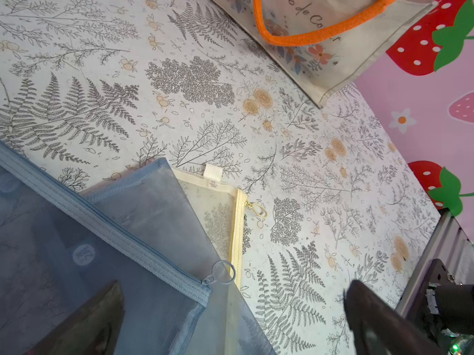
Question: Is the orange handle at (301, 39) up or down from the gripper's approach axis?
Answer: up

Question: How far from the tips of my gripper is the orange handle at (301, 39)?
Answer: roughly 33.8 centimetres

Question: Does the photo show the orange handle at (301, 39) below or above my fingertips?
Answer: above

